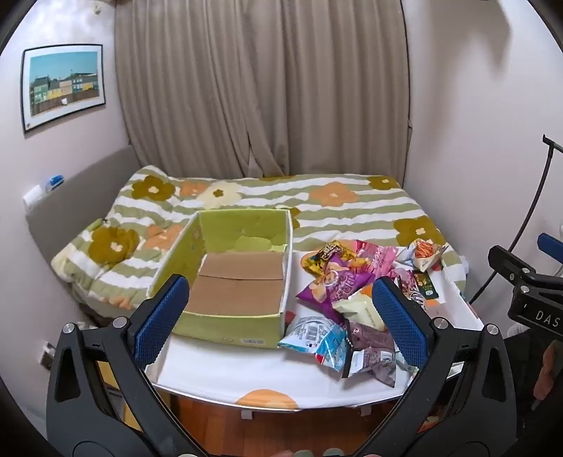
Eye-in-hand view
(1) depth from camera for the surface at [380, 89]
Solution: 121.2 centimetres.
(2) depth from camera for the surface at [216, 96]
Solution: 124.9 centimetres.
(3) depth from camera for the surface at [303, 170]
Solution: 161.8 centimetres.
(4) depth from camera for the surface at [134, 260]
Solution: 85.9 centimetres.
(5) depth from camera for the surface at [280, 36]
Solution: 102.2 centimetres.
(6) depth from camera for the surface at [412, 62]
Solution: 99.9 centimetres.
